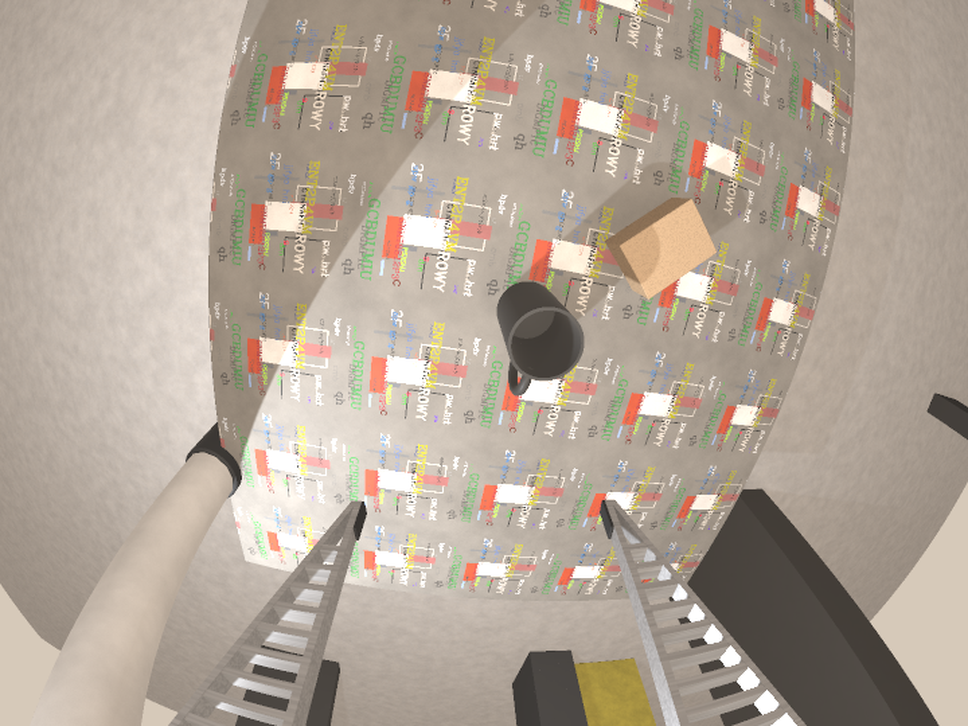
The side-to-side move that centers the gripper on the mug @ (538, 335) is 64 mm to the right.
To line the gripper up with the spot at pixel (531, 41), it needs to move 53 mm to the right.
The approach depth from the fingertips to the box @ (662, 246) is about 300 mm.
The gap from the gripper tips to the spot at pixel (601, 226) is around 377 mm.
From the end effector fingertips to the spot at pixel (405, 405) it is 371 mm.
